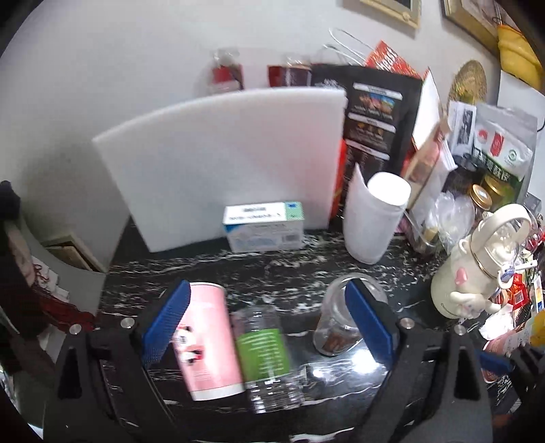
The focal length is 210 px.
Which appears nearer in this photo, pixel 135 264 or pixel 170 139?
pixel 170 139

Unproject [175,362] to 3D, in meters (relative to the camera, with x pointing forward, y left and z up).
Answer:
(0.223, 0.131, -0.205)

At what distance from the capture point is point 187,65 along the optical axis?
0.340 metres

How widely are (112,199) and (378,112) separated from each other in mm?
731

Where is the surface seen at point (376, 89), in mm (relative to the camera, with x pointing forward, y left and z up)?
(257, -174, 206)

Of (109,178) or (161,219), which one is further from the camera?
(109,178)

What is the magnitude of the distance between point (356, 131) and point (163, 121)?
1.000ft

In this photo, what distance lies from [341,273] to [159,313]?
0.955 ft

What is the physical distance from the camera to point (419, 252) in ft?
0.990

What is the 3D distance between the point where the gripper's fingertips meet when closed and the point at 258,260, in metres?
0.219

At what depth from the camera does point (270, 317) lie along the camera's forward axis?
225 millimetres

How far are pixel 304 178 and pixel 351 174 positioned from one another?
4.66 inches

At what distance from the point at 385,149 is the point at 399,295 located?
23.6cm

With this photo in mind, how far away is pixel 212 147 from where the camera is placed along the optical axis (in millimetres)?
258

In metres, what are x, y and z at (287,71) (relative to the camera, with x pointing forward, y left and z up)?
(0.328, -0.038, 0.281)

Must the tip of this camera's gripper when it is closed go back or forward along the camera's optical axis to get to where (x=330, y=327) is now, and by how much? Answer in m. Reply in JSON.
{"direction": "forward", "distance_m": 0.036}

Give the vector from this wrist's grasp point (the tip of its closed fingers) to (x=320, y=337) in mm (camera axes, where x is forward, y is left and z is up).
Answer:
(72, -59, -99)

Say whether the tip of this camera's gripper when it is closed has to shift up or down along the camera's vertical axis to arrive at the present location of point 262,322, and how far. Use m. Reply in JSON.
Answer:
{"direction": "down", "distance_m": 0.083}

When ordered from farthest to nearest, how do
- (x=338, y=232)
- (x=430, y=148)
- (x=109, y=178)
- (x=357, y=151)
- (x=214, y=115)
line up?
(x=109, y=178) > (x=338, y=232) > (x=357, y=151) > (x=430, y=148) > (x=214, y=115)

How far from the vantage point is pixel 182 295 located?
10.1 centimetres

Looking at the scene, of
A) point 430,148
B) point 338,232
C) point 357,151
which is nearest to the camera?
point 430,148

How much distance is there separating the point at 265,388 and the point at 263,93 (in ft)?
1.047

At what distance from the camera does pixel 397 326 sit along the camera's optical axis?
0.067 m

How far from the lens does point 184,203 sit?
321mm

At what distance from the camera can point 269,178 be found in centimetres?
30.1

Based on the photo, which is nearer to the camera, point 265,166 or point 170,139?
point 170,139

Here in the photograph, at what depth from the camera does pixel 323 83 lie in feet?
1.091
